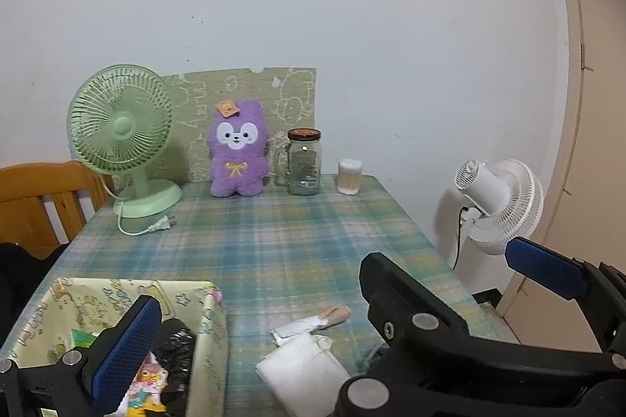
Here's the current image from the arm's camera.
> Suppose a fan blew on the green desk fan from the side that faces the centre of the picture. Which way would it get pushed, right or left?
Left.
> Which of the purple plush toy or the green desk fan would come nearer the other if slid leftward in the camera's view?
The purple plush toy.
